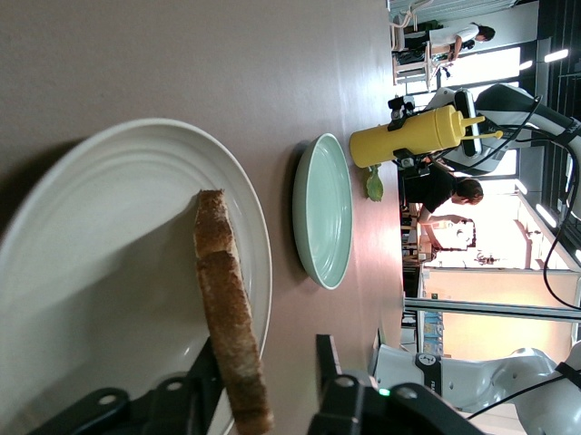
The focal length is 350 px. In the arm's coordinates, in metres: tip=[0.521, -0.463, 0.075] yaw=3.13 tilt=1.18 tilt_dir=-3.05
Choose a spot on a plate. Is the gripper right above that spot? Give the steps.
Plate: at (102, 310)
Going straight down, the gripper lands at: (146, 335)
Error right in the picture: about -0.027 m
Error up in the picture: about 0.021 m
Picture right, in the arm's axes = (cos(yaw), sin(yaw)) = (cos(3.13), sin(3.13)) = (-1.000, 0.012)
Picture up, in the arm's axes = (-sin(yaw), cos(yaw)) = (-0.012, -1.000)
Move = error right * picture right + error up * picture up = -0.027 * (-1.000, 0.012) + 0.021 * (-0.012, -1.000) = (0.027, -0.021) m
Target = tip + move = (0.521, -0.463) + (0.027, -0.021) = (0.548, -0.484) m
Distance to move = sqrt(0.027^2 + (-0.021)^2) = 0.034 m
Lined up (within 0.02 m)? 0.034 >= 0.02, so no
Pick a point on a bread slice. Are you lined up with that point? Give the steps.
Bread slice: at (227, 305)
Going straight down, the gripper lands at: (146, 335)
Error right in the picture: about -0.034 m (measured in the arm's xy plane; from this camera angle, the point appears right of the landing spot)
Error up in the picture: about 0.030 m
Picture right, in the arm's axes = (cos(yaw), sin(yaw)) = (cos(3.13), sin(3.13)) = (-1.000, 0.012)
Picture up, in the arm's axes = (-sin(yaw), cos(yaw)) = (-0.012, -1.000)
Move = error right * picture right + error up * picture up = -0.034 * (-1.000, 0.012) + 0.030 * (-0.012, -1.000) = (0.034, -0.030) m
Target = tip + move = (0.521, -0.463) + (0.034, -0.030) = (0.555, -0.493) m
Distance to move = sqrt(0.034^2 + (-0.030)^2) = 0.045 m
Lined up (within 0.02 m)? 0.045 >= 0.02, so no
